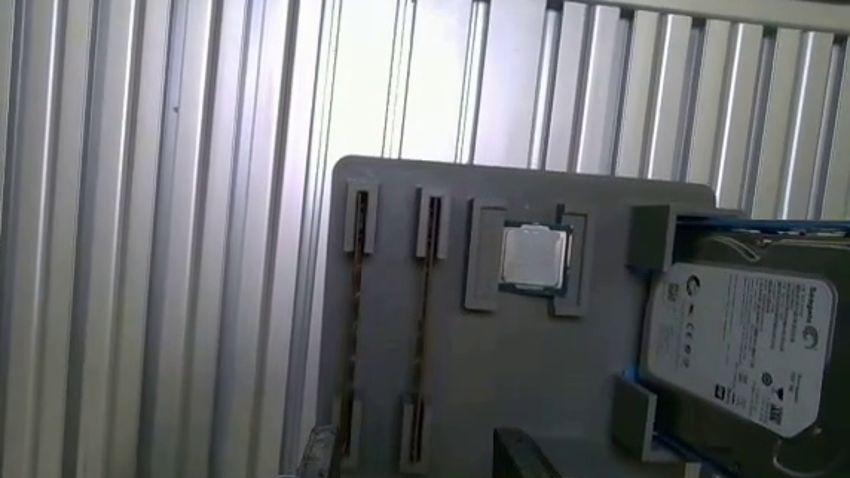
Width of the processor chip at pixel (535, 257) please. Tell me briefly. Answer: The processor chip at pixel (535, 257) is roughly 3.3 cm across.
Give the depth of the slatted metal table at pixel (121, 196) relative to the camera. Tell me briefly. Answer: The range from the camera to the slatted metal table at pixel (121, 196) is 30.8 cm.
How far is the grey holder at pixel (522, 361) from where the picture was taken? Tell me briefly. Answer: Measured from the camera, the grey holder at pixel (522, 361) is 31.4 cm away.
